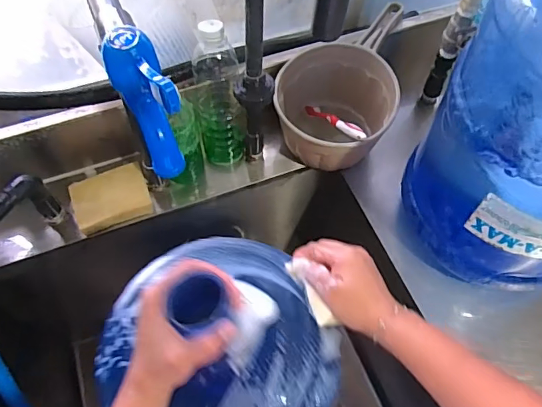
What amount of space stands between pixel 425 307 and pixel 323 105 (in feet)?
1.12

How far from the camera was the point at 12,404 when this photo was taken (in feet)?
1.82

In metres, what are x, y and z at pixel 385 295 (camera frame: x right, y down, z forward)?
(0.112, 0.091, 0.452)

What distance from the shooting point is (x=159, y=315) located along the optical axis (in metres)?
0.37

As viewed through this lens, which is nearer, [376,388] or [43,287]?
[43,287]

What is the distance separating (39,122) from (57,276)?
22.5 centimetres

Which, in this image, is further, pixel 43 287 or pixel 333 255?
pixel 43 287

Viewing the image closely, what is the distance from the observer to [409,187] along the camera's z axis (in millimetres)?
601

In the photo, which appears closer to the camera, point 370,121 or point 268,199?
point 370,121

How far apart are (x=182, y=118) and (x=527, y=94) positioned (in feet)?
1.21

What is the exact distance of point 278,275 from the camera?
1.650 feet

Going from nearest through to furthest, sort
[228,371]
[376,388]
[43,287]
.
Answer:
1. [228,371]
2. [43,287]
3. [376,388]

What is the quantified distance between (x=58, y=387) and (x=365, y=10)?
771mm

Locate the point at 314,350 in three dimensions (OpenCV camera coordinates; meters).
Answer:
(0.044, 0.148, 0.461)

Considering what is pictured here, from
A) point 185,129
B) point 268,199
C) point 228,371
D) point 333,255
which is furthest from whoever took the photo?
point 268,199

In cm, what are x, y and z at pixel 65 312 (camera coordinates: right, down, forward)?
(-31.1, 16.5, 69.3)

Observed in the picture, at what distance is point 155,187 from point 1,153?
201mm

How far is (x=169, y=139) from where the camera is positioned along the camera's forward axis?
27.9cm

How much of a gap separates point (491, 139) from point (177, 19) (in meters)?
0.41

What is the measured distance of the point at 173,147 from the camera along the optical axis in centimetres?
28.2

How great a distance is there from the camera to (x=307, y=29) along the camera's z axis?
31.23 inches

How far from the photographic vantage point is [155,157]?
282 millimetres

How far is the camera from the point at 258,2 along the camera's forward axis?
473 mm
